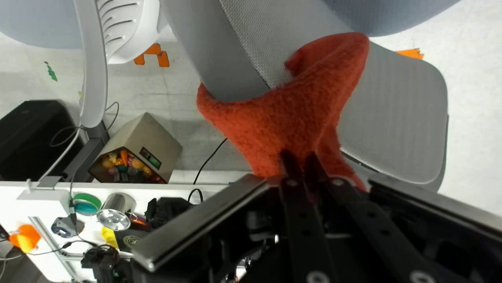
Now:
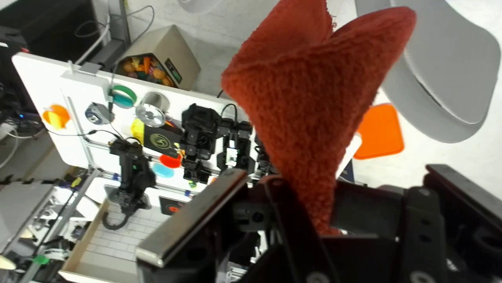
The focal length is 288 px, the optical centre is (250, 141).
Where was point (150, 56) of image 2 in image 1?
[124, 149]
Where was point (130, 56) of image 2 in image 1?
[105, 153]
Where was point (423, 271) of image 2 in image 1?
on the gripper
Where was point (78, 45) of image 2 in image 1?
[55, 153]
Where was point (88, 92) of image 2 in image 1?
[49, 208]
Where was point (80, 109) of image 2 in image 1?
[47, 225]
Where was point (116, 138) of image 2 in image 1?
[91, 247]
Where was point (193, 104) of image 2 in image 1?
[154, 200]
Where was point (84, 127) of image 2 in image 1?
[58, 241]
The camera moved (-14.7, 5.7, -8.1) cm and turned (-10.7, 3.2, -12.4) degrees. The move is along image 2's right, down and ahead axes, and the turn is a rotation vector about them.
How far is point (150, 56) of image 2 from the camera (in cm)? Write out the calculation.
Match in image 1: (124, 149)
Lens distortion: small
Corrected for the turn = (124, 149) rotated by (10.7, -3.2, 12.4) degrees = (109, 64)
Shift in x = 109 - 150 = -41 px
Pixels from centre = 109 - 250 = -141 px
Depth = (focal length · move right - pixels from centre · move ahead) / shift = (288 · (-14.7) - (-141) · (-8.1)) / (-41) = (-4233.6 - 1142.1) / (-41) = -5375.7 / (-41) = 131.1 cm
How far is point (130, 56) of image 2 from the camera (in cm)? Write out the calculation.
Match in image 1: (105, 153)
Lens distortion: small
Corrected for the turn = (105, 153) rotated by (10.7, -3.2, 12.4) degrees = (88, 64)
Shift in x = 88 - 130 = -42 px
Pixels from centre = 88 - 250 = -162 px
Depth = (focal length · move right - pixels from centre · move ahead) / shift = (288 · (-14.7) - (-162) · (-8.1)) / (-42) = (-4233.6 - 1312.2) / (-42) = -5545.8 / (-42) = 132.0 cm
